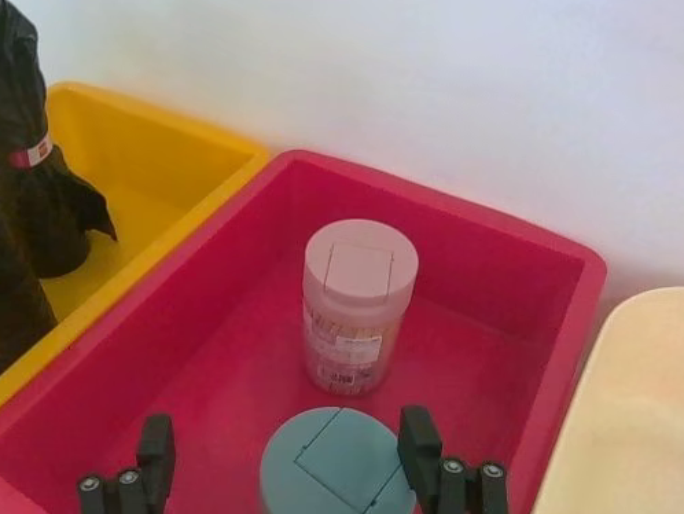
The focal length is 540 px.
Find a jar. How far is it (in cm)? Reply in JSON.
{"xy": [361, 264], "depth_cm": 23.4}
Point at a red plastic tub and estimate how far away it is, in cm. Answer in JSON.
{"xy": [199, 347], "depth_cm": 29.9}
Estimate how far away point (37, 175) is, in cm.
28.9
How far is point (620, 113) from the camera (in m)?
0.22
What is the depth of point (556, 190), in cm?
25.7
